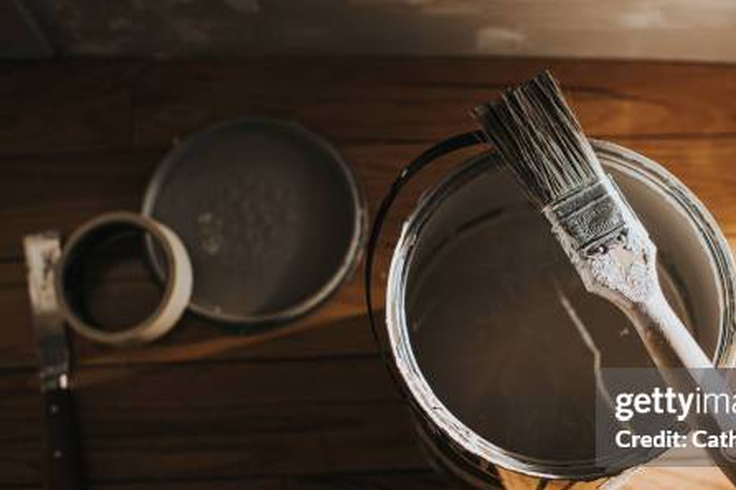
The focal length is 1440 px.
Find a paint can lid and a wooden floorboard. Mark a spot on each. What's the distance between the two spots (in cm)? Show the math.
Paint can lid: pixel (259, 218), depth: about 89.2 cm
Wooden floorboard: pixel (436, 98), depth: about 91.1 cm
Offset across the image: about 13.3 cm
Depth offset = 91.1 - 89.2 = 1.9 cm
Distance = sqrt(offset across the image^2 + depth offset^2) = sqrt(13.3^2 + 1.9^2) = 13.4 cm
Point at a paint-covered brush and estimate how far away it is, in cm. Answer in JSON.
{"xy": [606, 245], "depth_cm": 68.5}
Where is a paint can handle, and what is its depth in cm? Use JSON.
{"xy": [385, 213], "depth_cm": 71.6}
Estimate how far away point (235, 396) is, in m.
0.867
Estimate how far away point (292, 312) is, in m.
0.866
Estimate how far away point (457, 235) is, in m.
0.806
